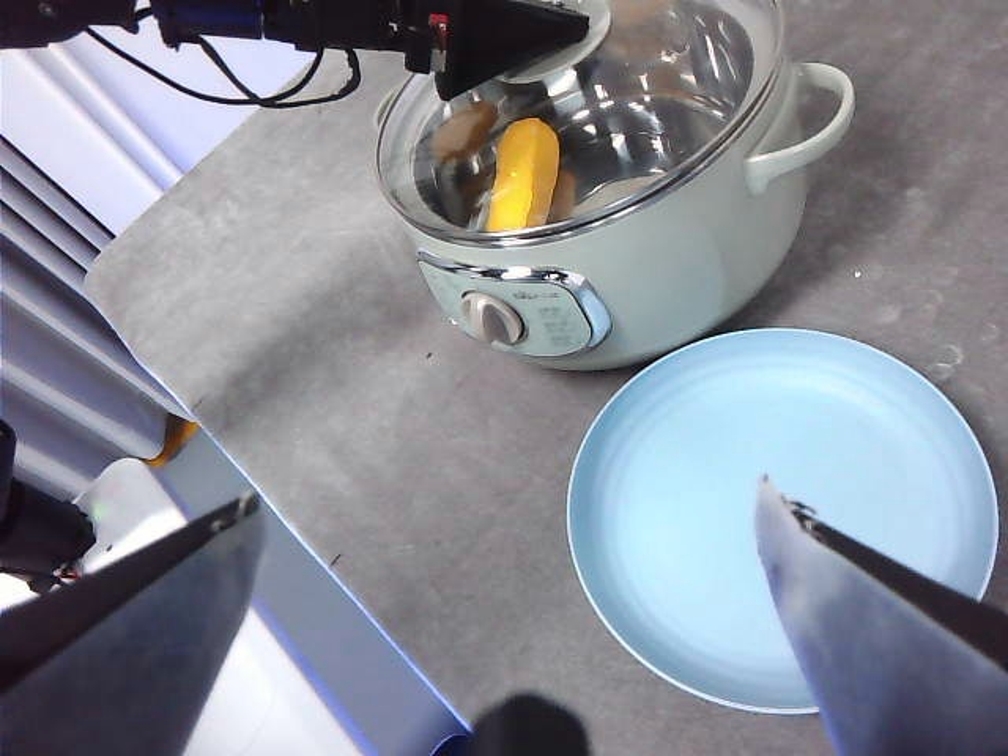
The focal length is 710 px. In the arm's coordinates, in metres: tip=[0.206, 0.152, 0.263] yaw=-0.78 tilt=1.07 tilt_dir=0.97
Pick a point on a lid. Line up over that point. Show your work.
Lid: at (615, 118)
Spot straight below the gripper: below the picture
Gap right in the picture ≈ 0.016 m
Gap up in the picture ≈ 0.389 m
Picture right, in the arm's axes = (cos(yaw), sin(yaw)) = (cos(-0.78), sin(-0.78)) = (0.711, -0.703)
Picture up, in the arm's axes = (-sin(yaw), cos(yaw)) = (0.703, 0.711)
Move = gap right × picture right + gap up × picture up = 0.016 × (0.711, -0.703) + 0.389 × (0.703, 0.711) = (0.285, 0.265) m
New position = tip + move = (0.206, 0.152) + (0.285, 0.265) = (0.491, 0.417) m
Length of the move = √(0.285² + 0.265²) = 0.389 m
Already lined up (within 0.02 m)? 0.389 ≥ 0.02, so no
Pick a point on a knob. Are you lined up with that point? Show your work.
Knob: at (492, 318)
Spot straight below the gripper: below the picture
Gap right in the picture ≈ -0.066 m
Gap up in the picture ≈ 0.210 m
Picture right, in the arm's axes = (cos(yaw), sin(yaw)) = (cos(-0.78), sin(-0.78)) = (0.711, -0.703)
Picture up, in the arm's axes = (-sin(yaw), cos(yaw)) = (0.703, 0.711)
Move = gap right × picture right + gap up × picture up = -0.066 × (0.711, -0.703) + 0.210 × (0.703, 0.711) = (0.101, 0.196) m
New position = tip + move = (0.206, 0.152) + (0.101, 0.196) = (0.307, 0.348) m
Length of the move = √(0.101² + 0.196²) = 0.220 m
Lined up (within 0.02 m)? 0.220 ≥ 0.02, so no
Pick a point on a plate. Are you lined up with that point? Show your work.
Plate: at (848, 429)
Spot straight below the gripper: below the picture
Gap right in the picture ≈ 0.107 m
Gap up in the picture ≈ 0.149 m
Picture right, in the arm's axes = (cos(yaw), sin(yaw)) = (cos(-0.78), sin(-0.78)) = (0.711, -0.703)
Picture up, in the arm's axes = (-sin(yaw), cos(yaw)) = (0.703, 0.711)
Move = gap right × picture right + gap up × picture up = 0.107 × (0.711, -0.703) + 0.149 × (0.703, 0.711) = (0.181, 0.031) m
New position = tip + move = (0.206, 0.152) + (0.181, 0.031) = (0.387, 0.183) m
Length of the move = √(0.181² + 0.031²) = 0.184 m
Lined up (within 0.02 m)? 0.184 ≥ 0.02, so no
